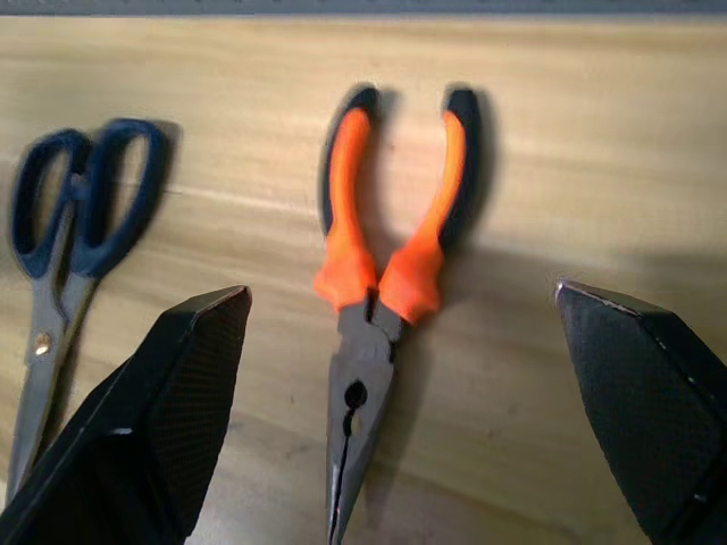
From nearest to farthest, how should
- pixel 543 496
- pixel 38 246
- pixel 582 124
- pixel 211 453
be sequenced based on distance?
1. pixel 211 453
2. pixel 543 496
3. pixel 582 124
4. pixel 38 246

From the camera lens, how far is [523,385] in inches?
5.50

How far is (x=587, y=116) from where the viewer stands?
16.2 cm

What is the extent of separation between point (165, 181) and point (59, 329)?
8.0cm

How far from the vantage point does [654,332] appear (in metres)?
0.070

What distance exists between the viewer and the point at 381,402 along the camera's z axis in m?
0.136

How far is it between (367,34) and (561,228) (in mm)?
125

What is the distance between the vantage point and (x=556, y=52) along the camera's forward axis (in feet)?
0.565

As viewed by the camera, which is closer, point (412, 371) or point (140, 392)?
point (140, 392)

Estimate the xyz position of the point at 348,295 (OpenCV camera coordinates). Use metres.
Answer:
(-0.003, 0.008, 0.147)

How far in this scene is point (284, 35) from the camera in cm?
21.7

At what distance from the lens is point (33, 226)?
0.223 meters

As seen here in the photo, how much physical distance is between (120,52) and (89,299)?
142mm

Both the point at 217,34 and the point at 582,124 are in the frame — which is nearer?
the point at 582,124

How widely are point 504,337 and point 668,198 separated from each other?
0.071 meters

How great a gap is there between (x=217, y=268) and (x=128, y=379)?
0.132 meters

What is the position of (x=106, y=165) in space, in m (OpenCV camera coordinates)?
(-0.122, -0.052, 0.215)

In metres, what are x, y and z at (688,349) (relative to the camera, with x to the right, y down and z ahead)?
(0.050, 0.012, 0.067)

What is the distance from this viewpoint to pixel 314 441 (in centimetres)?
15.3

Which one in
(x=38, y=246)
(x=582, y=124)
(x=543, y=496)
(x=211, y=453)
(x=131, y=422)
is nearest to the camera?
(x=131, y=422)

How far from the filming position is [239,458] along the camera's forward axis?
16.0 cm

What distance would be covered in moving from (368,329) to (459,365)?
0.107 ft
